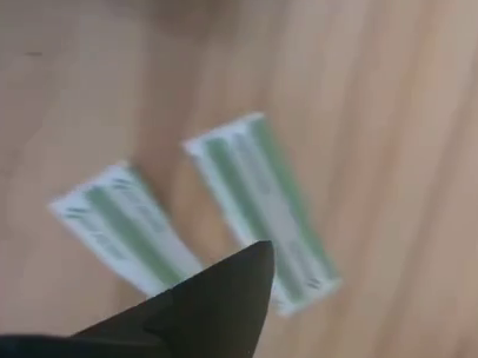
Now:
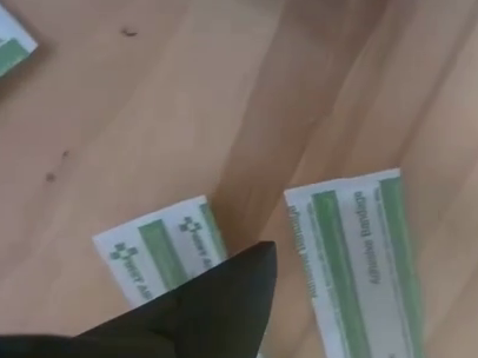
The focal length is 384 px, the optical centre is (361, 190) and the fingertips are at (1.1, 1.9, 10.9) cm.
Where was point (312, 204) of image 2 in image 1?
[207, 149]
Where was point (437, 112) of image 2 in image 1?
[277, 68]
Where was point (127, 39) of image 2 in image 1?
[33, 59]
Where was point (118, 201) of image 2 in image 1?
[61, 176]
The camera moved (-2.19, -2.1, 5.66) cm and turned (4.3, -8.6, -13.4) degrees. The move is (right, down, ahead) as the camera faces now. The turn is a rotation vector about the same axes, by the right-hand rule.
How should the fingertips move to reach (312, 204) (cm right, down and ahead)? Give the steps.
Match in image 1: (207, 149)
Lens distortion: small
Without the rotation = (207, 149) rotated by (-4.3, 8.6, 13.4) degrees = (281, 153)
Parallax in y = 153 - 204 = -51 px
Pixels from centre = 153 - 190 = -37 px
Depth = (focal length * move down - pixels from centre * move ahead) / parallax = (384 * (-2.1) - (-37) * 5.66) / (-51) = (-806.4 - (-209.42)) / (-51) = -596.98 / (-51) = 11.7 cm
Right of the camera = (x - centre x) * depth / focal length = (312 - 361) * 11.7 / 384 = -1.5 cm
Down from the camera = (y - centre y) * depth / focal length = (204 - 190) * 11.7 / 384 = 0.4 cm
From the fingertips = (right, down, depth) - fingertips = (-1.5, 0.4, 11.7) - (1.1, 1.9, 10.9) = (-2.6, -1.5, 0.8) cm
Between the fingers? maybe
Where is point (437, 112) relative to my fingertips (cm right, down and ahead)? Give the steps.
Match in image 1: (277, 68)
Lens distortion: small
Without the rotation = (277, 68) rotated by (-4.3, 8.6, 13.4) degrees = (362, 92)
Parallax in x = 362 - 437 = -75 px
Pixels from centre = 362 - 361 = 1 px
Depth = (focal length * move right - pixels from centre * move ahead) / parallax = (384 * (-2.19) - 1 * 5.66) / (-75) = (-840.96 - 5.66) / (-75) = -846.62 / (-75) = 11.3 cm
Right of the camera = (x - centre x) * depth / focal length = (437 - 361) * 11.3 / 384 = 2.2 cm
Down from the camera = (y - centre y) * depth / focal length = (112 - 190) * 11.3 / 384 = -2.3 cm
From the fingertips = (right, down, depth) - fingertips = (2.2, -2.3, 11.3) - (1.1, 1.9, 10.9) = (1.1, -4.2, 0.4) cm
Between the fingers? no
